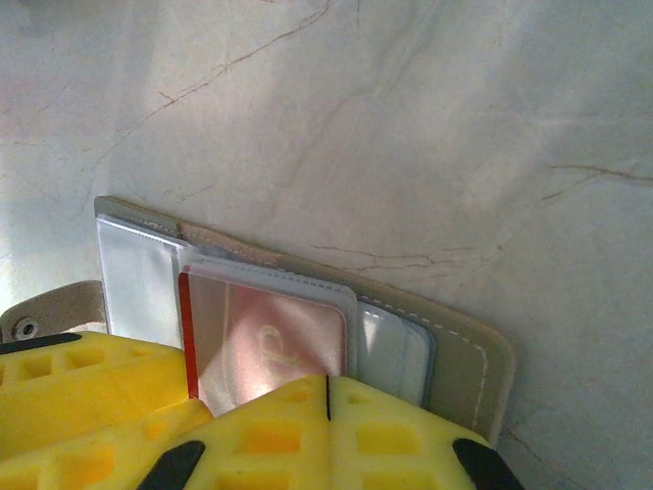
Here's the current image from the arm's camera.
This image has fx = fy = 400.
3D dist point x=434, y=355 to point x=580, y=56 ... 0.06 m
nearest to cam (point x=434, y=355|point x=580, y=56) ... Point x=580, y=56
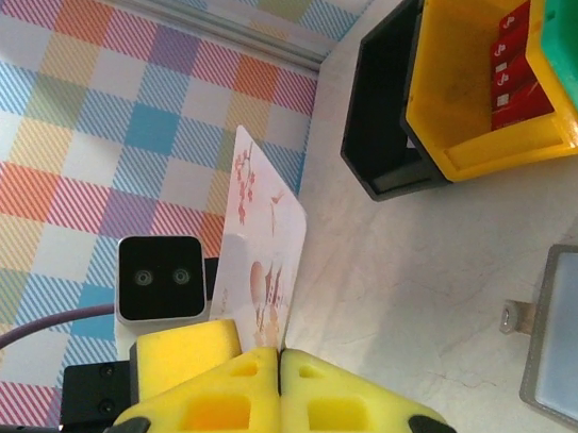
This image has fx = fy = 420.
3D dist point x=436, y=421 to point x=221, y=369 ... 0.04 m
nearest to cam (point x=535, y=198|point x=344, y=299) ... Point x=535, y=198
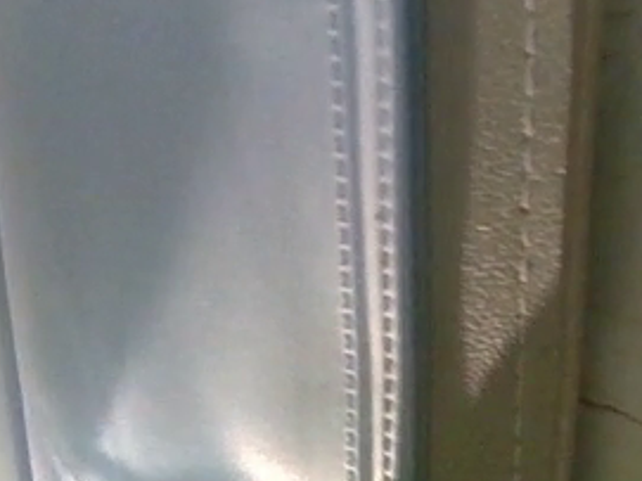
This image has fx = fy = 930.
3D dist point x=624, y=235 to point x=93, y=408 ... 0.07 m
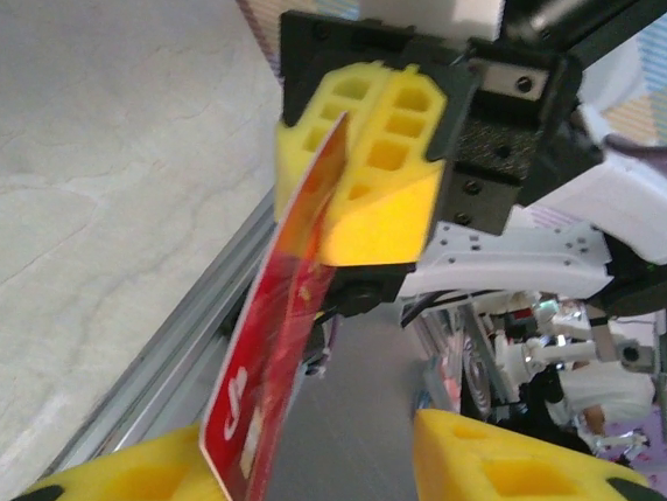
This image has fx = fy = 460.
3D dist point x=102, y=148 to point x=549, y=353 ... 1.39 m
